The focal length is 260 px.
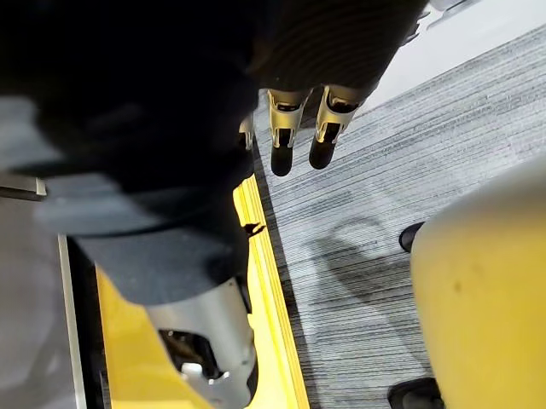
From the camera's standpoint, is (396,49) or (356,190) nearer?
(396,49)

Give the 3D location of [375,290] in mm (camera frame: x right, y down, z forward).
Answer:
(243, 166, 563)

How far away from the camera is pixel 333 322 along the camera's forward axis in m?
0.596

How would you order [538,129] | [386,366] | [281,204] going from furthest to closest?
[281,204] → [386,366] → [538,129]

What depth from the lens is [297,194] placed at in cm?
66.0

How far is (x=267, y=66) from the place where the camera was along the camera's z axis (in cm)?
6.5

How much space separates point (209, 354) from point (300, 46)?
0.278ft

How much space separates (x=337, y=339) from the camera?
0.589 meters

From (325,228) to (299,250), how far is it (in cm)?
8.7

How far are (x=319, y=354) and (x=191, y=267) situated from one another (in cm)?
64.3

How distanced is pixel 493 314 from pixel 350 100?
155 mm

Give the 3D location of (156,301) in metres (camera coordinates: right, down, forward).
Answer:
(-0.027, 0.022, 0.066)

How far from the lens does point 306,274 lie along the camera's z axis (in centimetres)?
63.6

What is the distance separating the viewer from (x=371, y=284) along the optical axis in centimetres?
56.8

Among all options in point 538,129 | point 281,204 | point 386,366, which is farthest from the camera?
point 281,204

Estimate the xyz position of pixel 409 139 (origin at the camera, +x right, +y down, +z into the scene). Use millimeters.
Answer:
(308, -159, 550)

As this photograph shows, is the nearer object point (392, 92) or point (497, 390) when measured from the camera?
point (497, 390)

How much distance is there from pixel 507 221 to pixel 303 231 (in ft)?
1.625

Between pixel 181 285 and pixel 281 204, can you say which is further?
pixel 281 204

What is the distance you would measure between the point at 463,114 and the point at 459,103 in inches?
0.94

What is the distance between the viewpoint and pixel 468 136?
49.6 centimetres

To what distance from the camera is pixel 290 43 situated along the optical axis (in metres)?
0.060

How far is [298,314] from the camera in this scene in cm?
63.7
